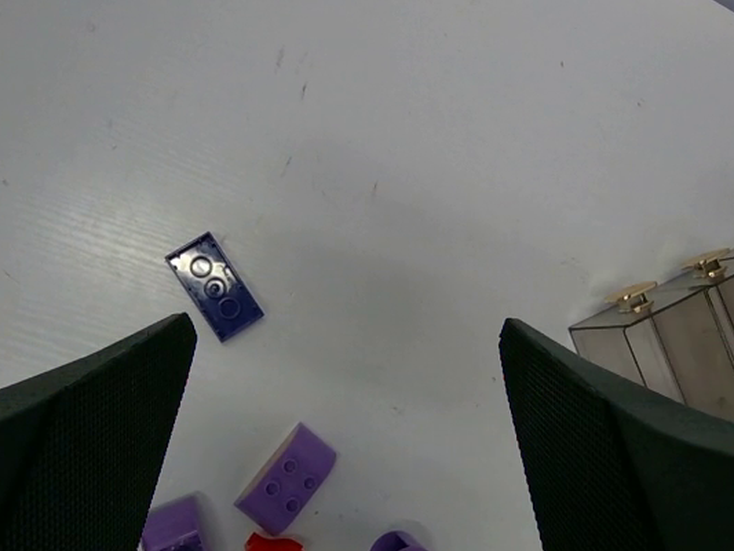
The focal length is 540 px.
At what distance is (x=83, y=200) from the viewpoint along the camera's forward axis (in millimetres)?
327

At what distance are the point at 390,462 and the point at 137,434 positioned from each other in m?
0.268

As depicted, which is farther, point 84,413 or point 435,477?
point 435,477

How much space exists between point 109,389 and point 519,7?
1.466 ft

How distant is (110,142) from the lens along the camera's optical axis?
0.335 m

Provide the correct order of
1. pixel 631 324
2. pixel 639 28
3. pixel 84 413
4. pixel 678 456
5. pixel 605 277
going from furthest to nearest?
pixel 639 28 → pixel 605 277 → pixel 631 324 → pixel 84 413 → pixel 678 456

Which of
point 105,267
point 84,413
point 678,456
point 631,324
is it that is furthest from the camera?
point 631,324

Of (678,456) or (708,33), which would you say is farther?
(708,33)

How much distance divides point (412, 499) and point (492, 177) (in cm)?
23.8

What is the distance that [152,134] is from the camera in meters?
0.342

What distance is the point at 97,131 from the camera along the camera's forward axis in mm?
333

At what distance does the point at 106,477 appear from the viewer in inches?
4.05

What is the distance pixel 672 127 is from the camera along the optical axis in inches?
18.30

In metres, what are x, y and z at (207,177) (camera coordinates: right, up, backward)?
(-0.104, 0.064, -0.349)

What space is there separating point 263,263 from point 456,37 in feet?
0.765

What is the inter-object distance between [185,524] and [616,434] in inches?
11.38

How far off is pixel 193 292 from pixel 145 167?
0.281 feet

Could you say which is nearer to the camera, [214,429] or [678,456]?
[678,456]

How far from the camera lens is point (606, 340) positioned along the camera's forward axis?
377 millimetres

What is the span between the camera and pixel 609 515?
0.084 m

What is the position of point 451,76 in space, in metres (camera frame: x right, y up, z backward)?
(0.064, 0.153, -0.409)

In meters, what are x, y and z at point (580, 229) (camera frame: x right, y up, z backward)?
(0.169, 0.037, -0.424)

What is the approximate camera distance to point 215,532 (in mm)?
326
